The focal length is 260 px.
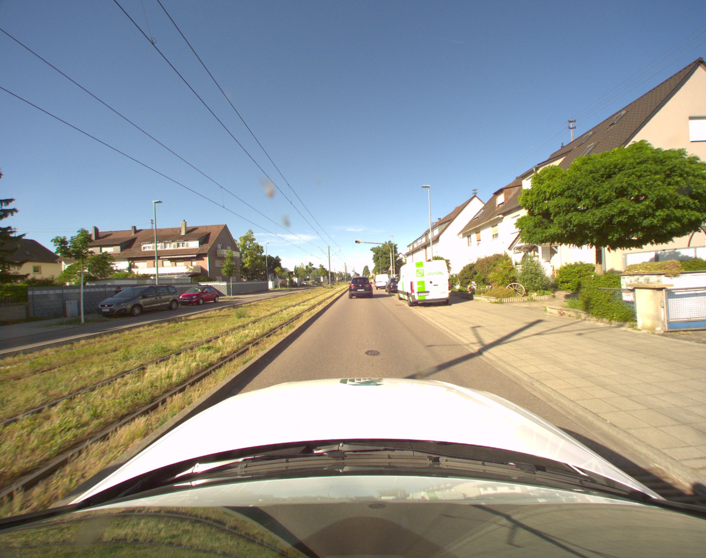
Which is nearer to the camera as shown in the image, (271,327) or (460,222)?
(271,327)

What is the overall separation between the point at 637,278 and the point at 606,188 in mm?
2189

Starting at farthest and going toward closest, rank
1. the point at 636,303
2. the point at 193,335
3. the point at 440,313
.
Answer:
the point at 440,313 → the point at 193,335 → the point at 636,303

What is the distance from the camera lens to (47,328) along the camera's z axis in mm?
11939

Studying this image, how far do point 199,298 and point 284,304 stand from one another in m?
8.59

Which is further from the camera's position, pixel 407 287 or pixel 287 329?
pixel 407 287

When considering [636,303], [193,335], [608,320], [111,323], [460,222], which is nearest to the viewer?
[636,303]

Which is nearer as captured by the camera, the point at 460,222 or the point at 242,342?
the point at 242,342

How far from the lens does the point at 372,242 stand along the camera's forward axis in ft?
98.0

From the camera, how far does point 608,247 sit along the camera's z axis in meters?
7.97

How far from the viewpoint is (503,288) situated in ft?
42.5

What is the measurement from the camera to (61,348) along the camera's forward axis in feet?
23.7

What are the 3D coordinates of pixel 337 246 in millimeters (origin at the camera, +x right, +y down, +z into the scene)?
(-2591, -5367, 45024)

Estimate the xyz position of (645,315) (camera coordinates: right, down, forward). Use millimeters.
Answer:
(6321, 777, 5594)

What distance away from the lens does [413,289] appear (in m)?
12.9

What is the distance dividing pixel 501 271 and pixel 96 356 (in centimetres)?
1626

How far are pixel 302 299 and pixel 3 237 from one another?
34.9 metres

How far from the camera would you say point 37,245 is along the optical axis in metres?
51.7

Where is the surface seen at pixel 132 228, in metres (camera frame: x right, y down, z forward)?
(-38.38, -8.73, 46.70)

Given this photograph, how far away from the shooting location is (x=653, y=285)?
5.35 m

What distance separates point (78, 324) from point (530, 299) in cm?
2112

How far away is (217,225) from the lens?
1820 inches

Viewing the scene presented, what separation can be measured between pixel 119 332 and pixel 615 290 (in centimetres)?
1514
